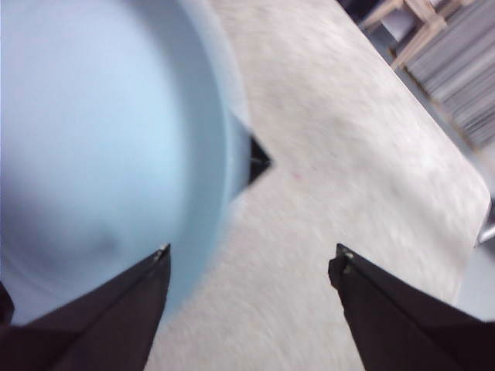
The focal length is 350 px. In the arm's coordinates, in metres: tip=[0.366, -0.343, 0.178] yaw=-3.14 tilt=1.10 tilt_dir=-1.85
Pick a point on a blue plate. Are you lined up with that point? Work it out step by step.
Blue plate: at (101, 139)
Where the gripper would land if lowered vertically: (140, 351)
Gap right in the image ~ -0.065 m
Gap up in the image ~ 0.085 m
Image right, in the arm's axes = (cos(yaw), sin(yaw)) = (cos(-3.14), sin(-3.14)) = (-1.000, -0.002)
Image up, in the arm's axes = (-sin(yaw), cos(yaw)) = (0.002, -1.000)
Move = gap right * image right + gap up * image up = -0.065 * (-1.000, -0.002) + 0.085 * (0.002, -1.000) = (0.065, -0.085) m
New position = tip + move = (0.366, -0.343) + (0.065, -0.085) = (0.431, -0.428) m
Distance to move = sqrt(0.065**2 + (-0.085)**2) = 0.107 m
Lined up (within 0.02 m)? 0.107 >= 0.02, so no
